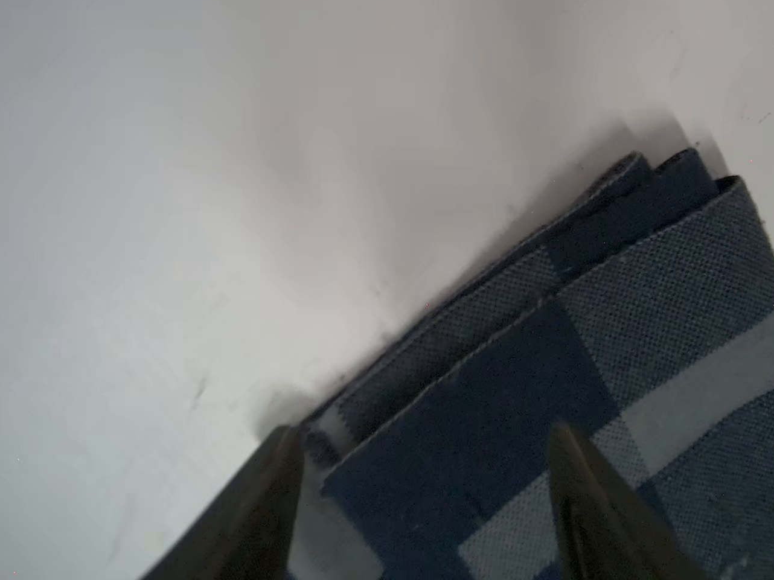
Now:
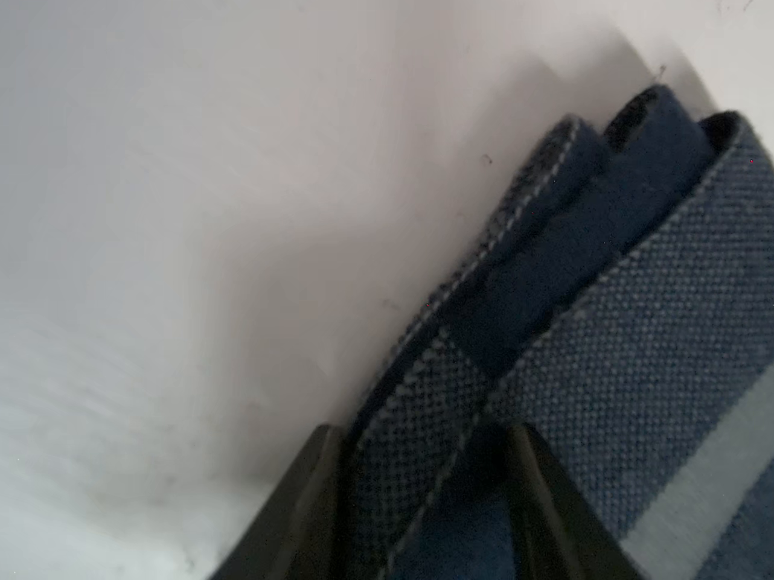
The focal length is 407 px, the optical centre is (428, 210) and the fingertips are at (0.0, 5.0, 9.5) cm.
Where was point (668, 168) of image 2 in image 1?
[688, 191]
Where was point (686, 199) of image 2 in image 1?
[696, 210]
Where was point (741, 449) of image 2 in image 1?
[710, 389]
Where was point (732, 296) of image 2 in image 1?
[716, 278]
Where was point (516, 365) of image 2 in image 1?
[580, 277]
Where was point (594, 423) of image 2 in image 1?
[619, 330]
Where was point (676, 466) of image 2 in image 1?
[664, 377]
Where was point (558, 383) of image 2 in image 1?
[603, 297]
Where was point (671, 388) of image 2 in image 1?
[670, 325]
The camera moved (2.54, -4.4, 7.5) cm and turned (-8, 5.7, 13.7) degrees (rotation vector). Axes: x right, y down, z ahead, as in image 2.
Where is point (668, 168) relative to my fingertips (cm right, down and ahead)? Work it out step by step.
Match in image 1: (688, 191)
Lens distortion: small
Corrected for the turn = (688, 191) rotated by (8, -5.7, -13.7) degrees = (622, 81)
Disparity in y = 81 - 168 = -87 px
Pixels from centre = 81 - 210 = -129 px
Depth = (focal length * move down - pixels from centre * move ahead) / disparity = (407 * (-4.4) - (-129) * 7.5) / (-87) = (-1790.8 - (-967.5)) / (-87) = -823.3 / (-87) = 9.5 cm
Right of the camera = (x - centre x) * depth / focal length = (668 - 428) * 9.5 / 407 = 5.6 cm
Down from the camera = (y - centre y) * depth / focal length = (168 - 210) * 9.5 / 407 = -1.0 cm
Offset = (right, down, depth) - fingertips = (5.6, -1.0, 9.5) - (0.0, 5.0, 9.5) = (5.6, -6.0, 0.0) cm
Is that point where the fingertips would close? no
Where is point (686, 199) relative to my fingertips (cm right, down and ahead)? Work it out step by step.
Match in image 1: (696, 210)
Lens distortion: small
Corrected for the turn = (696, 210) rotated by (8, -5.7, -13.7) degrees = (632, 98)
Disparity in y = 98 - 199 = -101 px
Pixels from centre = 98 - 210 = -112 px
Depth = (focal length * move down - pixels from centre * move ahead) / disparity = (407 * (-4.4) - (-112) * 7.5) / (-101) = (-1790.8 - (-840)) / (-101) = -950.8 / (-101) = 9.4 cm
Right of the camera = (x - centre x) * depth / focal length = (686 - 428) * 9.4 / 407 = 6.0 cm
Down from the camera = (y - centre y) * depth / focal length = (199 - 210) * 9.4 / 407 = -0.3 cm
Offset = (right, down, depth) - fingertips = (6.0, -0.3, 9.4) - (0.0, 5.0, 9.5) = (6.0, -5.3, -0.1) cm
Is that point where the fingertips would close? no
